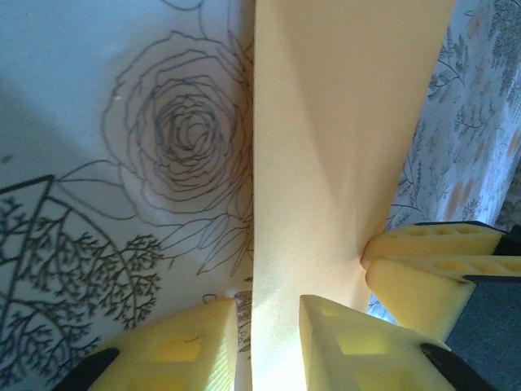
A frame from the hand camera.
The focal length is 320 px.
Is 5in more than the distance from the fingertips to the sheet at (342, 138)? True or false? True.
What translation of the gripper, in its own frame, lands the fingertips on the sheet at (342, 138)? 1.0in to the right, 1.6in up and 1.6in forward.
